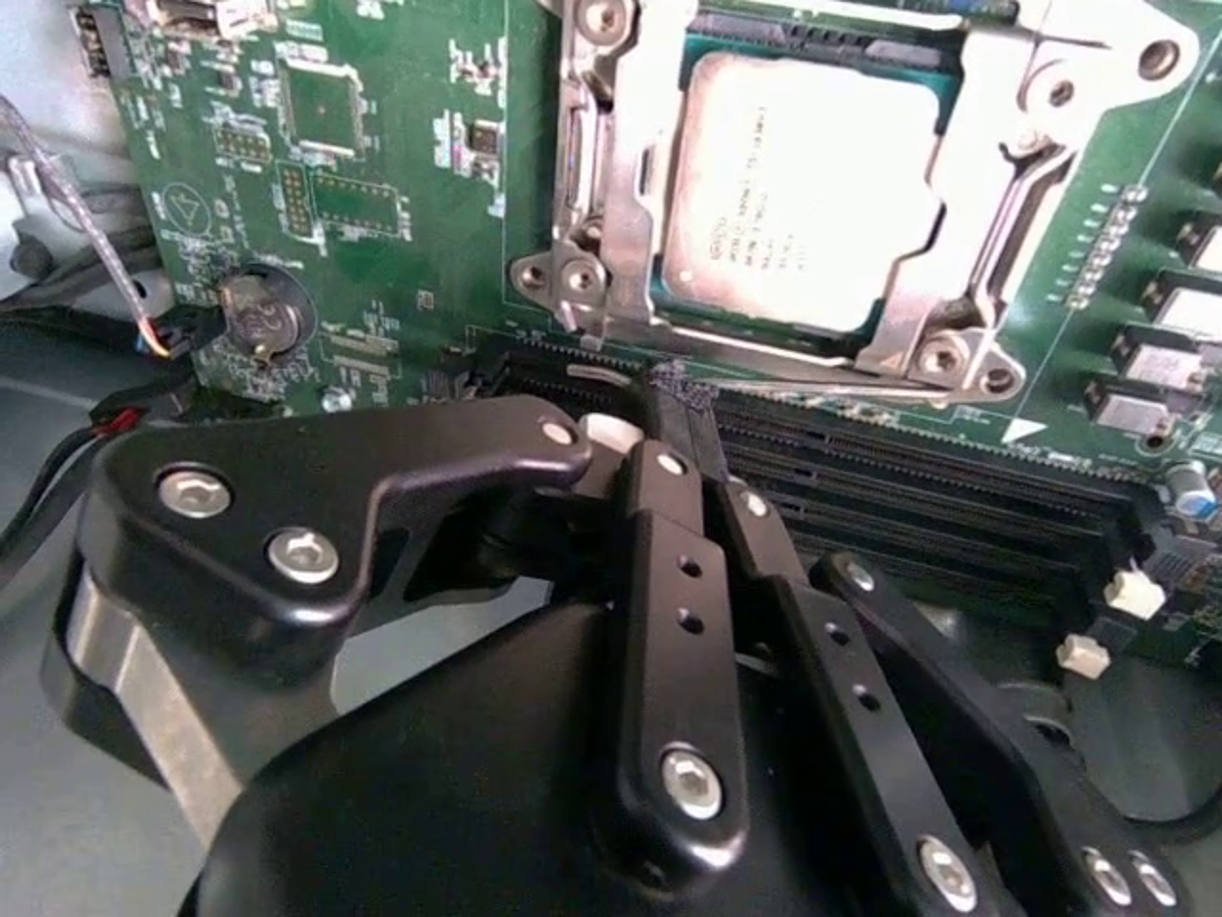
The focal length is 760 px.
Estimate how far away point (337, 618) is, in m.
0.070
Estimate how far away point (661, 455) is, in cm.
11.8
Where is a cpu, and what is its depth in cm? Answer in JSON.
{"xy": [802, 191], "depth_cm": 12.5}
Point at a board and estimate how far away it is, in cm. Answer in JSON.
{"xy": [384, 230], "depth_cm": 16.1}
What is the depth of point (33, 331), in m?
0.229
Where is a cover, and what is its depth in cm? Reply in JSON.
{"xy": [608, 172], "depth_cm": 13.5}
